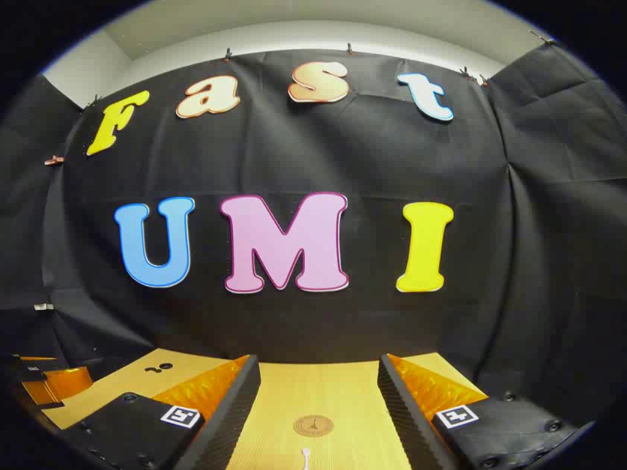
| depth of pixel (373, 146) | 67 cm |
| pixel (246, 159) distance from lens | 67 cm |
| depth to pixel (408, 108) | 69 cm |
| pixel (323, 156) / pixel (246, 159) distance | 23 cm |
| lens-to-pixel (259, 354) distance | 70 cm |
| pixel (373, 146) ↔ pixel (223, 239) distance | 54 cm |
